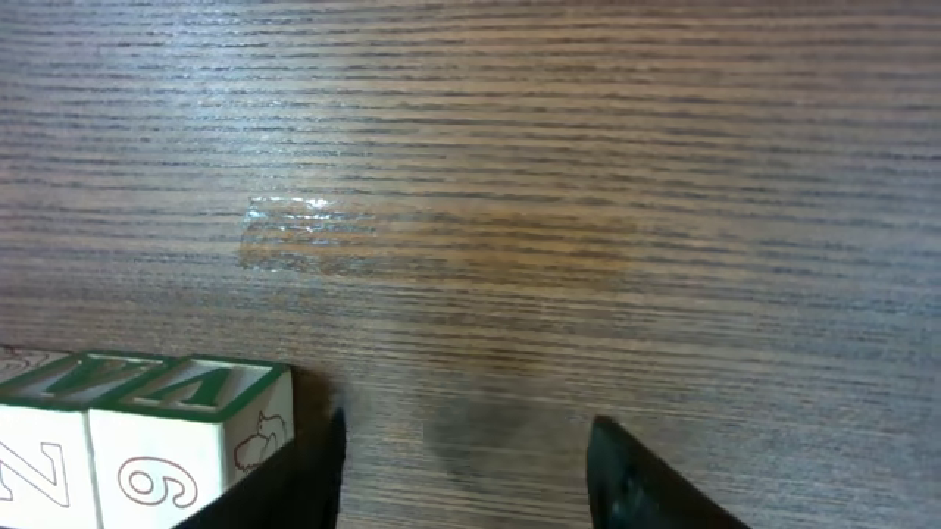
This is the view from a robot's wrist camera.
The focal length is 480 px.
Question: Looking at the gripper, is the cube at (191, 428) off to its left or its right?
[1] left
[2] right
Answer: 1

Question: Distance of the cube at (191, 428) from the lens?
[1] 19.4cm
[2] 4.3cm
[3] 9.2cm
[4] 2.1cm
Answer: 3

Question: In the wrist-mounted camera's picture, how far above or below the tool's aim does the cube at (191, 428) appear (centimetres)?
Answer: 0.4cm up

